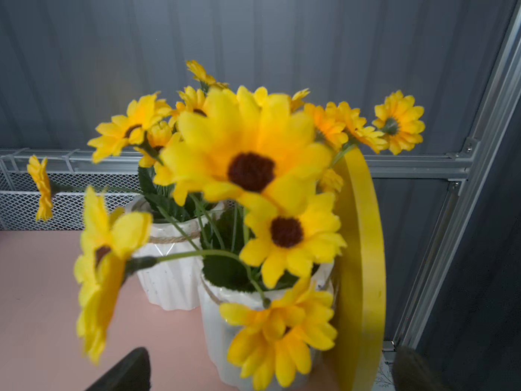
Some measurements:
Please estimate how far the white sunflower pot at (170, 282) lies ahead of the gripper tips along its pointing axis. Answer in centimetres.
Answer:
10.3 centimetres
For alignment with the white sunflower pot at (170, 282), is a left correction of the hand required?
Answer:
yes
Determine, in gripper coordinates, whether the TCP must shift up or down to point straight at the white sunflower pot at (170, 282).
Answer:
down
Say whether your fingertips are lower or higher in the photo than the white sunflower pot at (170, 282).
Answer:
lower
